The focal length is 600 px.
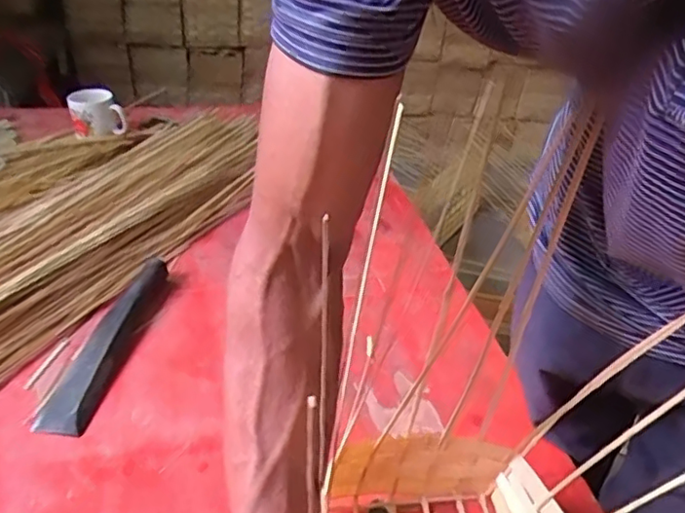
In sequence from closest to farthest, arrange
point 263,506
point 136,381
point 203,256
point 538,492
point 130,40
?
point 263,506 → point 538,492 → point 136,381 → point 203,256 → point 130,40

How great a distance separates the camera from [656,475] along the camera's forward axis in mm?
509

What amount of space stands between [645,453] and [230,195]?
72.0 cm

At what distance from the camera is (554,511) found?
52.1cm

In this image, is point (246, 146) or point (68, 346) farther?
point (246, 146)

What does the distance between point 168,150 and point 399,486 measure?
731 millimetres

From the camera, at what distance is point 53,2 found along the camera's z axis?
5.957 ft

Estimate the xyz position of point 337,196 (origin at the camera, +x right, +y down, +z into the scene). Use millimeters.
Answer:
(-3, -35, 347)

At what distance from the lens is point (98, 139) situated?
1.105 m

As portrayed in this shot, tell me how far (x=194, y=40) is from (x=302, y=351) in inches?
71.26

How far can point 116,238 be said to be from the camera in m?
0.851

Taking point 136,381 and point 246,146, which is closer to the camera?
point 136,381

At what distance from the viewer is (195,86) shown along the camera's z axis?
1972mm

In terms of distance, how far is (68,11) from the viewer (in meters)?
1.836

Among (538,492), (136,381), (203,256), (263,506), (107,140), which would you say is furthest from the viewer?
(107,140)

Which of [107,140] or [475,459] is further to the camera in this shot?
[107,140]

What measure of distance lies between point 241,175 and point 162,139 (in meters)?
0.174

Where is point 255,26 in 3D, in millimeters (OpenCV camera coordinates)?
(-286, -759, 1979)

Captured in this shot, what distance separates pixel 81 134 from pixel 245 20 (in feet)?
3.226

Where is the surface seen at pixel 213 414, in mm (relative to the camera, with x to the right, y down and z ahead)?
(-141, 174, 660)

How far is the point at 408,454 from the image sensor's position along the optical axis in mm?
562

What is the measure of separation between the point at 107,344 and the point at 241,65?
1.509 m

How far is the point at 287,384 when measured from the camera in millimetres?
359
